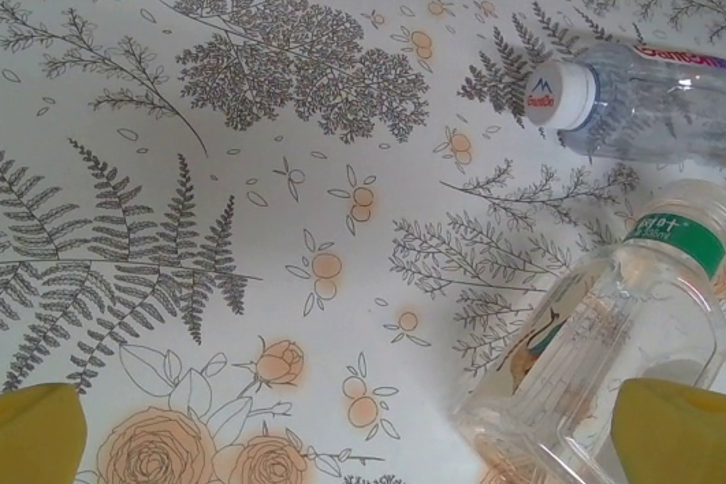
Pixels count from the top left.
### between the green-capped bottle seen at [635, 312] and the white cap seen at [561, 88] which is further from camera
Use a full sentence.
From the camera's viewpoint, the farther of the green-capped bottle seen at [635, 312] and the white cap seen at [561, 88] is the white cap.

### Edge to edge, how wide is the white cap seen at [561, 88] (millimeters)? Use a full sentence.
A grasp on the white cap seen at [561, 88] requires a jaw opening of about 33 millimeters.

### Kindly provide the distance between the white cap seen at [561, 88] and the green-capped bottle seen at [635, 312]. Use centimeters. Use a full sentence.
The real-world distance between the white cap seen at [561, 88] and the green-capped bottle seen at [635, 312] is approximately 10.3 centimeters.

